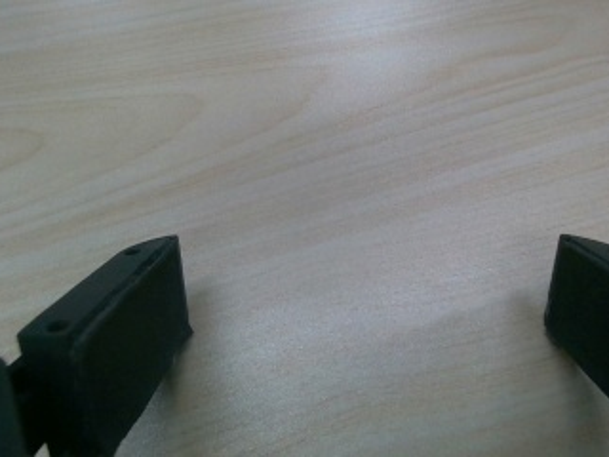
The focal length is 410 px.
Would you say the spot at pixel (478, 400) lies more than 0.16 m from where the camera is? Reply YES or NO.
NO

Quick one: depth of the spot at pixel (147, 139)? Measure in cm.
The spot at pixel (147, 139) sits about 13.2 cm away.

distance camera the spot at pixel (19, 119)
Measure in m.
0.138 m from the camera.

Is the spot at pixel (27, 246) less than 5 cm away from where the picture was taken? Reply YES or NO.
NO

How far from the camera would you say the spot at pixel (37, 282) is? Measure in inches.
Somewhere near 4.4 in.

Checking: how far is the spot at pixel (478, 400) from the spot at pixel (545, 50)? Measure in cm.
12.3 cm

